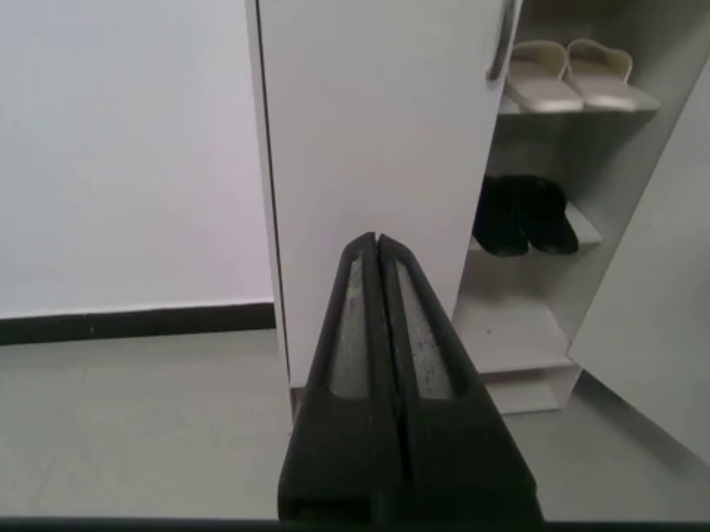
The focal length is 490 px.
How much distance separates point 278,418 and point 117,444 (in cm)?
27.0

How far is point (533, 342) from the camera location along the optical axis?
0.820m

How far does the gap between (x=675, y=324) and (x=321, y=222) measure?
1.545ft

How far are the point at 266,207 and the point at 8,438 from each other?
66.7cm

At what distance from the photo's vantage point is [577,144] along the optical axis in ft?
2.513

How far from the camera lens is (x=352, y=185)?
1.718 feet

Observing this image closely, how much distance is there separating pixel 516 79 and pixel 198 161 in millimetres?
473

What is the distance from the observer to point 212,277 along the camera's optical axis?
890mm

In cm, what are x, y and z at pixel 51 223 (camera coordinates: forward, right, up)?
(78.1, -50.3, 7.0)

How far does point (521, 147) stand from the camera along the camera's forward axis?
0.816 m

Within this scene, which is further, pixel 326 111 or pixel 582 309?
pixel 582 309

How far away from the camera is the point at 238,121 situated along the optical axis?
72.4 centimetres

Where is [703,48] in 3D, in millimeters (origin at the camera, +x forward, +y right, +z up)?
(521, 366, 229)

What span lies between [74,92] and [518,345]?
2.564 ft

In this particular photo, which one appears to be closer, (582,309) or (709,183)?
(709,183)

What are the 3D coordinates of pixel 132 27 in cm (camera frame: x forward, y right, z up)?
(63.0, -29.4, 31.6)

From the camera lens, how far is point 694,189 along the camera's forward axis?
564 millimetres

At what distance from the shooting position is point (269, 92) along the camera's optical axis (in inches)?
17.54

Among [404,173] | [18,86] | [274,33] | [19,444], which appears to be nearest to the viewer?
[274,33]

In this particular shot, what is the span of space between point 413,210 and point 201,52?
0.376m

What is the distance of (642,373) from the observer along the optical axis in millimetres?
687

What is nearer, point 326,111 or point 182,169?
point 326,111

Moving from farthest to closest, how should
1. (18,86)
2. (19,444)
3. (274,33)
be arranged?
(19,444) → (18,86) → (274,33)
